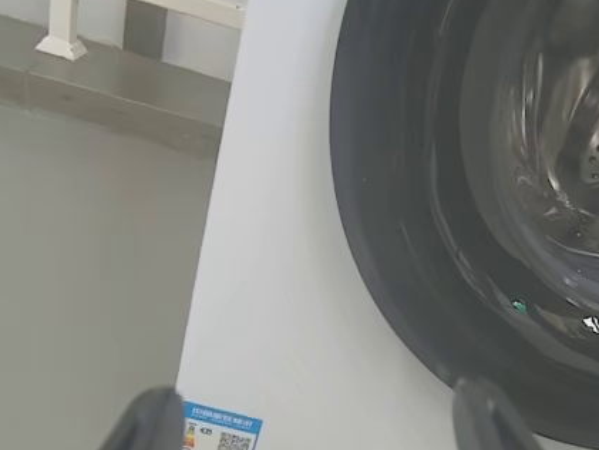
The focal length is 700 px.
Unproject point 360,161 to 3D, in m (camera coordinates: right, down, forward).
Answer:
(0.037, -0.036, 0.427)

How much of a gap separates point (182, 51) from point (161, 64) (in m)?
0.049

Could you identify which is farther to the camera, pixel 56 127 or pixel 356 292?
pixel 56 127

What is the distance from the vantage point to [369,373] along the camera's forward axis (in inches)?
20.92

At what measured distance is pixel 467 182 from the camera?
1.475ft

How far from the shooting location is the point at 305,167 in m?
0.461

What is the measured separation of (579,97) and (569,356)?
0.178 metres

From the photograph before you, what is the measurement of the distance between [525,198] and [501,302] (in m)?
0.077

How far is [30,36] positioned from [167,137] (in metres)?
0.339

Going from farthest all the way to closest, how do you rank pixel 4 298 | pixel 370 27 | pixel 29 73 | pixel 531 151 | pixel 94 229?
pixel 29 73 > pixel 94 229 > pixel 4 298 > pixel 531 151 > pixel 370 27

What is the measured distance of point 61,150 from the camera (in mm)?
1206

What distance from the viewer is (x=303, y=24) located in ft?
1.389

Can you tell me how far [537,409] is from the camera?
0.492m

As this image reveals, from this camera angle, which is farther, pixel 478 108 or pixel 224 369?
pixel 224 369

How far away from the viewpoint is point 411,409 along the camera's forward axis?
1.790 feet

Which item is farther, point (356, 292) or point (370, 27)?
point (356, 292)

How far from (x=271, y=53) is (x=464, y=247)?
0.171 metres

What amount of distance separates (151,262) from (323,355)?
1.640ft

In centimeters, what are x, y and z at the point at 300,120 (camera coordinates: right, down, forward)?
(0.1, -6.3, 44.8)

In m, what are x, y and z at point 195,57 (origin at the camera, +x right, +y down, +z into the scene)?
(-0.194, -0.310, 1.393)

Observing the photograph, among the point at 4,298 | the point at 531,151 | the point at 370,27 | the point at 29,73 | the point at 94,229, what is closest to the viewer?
the point at 370,27

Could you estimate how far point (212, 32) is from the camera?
1.372 m

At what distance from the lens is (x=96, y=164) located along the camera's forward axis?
1.190 m
